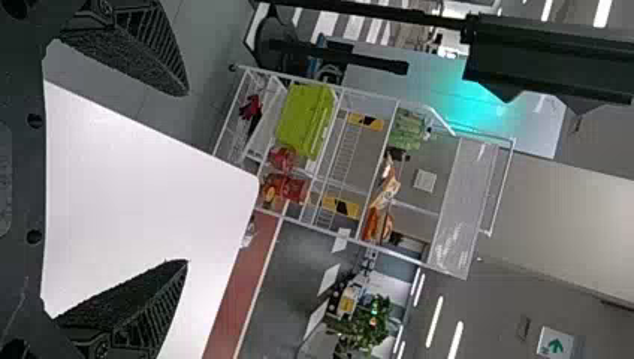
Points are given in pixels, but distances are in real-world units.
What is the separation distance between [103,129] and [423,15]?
160.5cm

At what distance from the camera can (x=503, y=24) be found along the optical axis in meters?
1.447

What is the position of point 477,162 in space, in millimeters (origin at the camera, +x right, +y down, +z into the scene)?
(839, -82, 1686)

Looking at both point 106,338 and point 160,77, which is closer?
point 106,338

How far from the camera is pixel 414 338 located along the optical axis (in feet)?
30.072

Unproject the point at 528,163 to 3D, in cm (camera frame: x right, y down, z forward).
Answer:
(133.3, -9.0, 202.7)

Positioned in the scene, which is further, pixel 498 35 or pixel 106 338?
pixel 498 35

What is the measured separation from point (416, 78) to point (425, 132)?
2.902 feet

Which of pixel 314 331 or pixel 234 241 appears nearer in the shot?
pixel 234 241

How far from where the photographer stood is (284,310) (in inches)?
173.62

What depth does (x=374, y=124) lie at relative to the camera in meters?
2.306

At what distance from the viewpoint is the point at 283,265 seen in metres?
3.774

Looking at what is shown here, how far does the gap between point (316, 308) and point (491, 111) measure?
5901 millimetres

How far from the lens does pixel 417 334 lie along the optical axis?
9.166 m

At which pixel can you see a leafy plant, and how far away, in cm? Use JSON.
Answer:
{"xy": [370, 320], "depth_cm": 896.8}

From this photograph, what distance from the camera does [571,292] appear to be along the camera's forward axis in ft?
9.546

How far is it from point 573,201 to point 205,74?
7.242 feet

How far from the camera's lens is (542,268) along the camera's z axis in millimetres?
1892
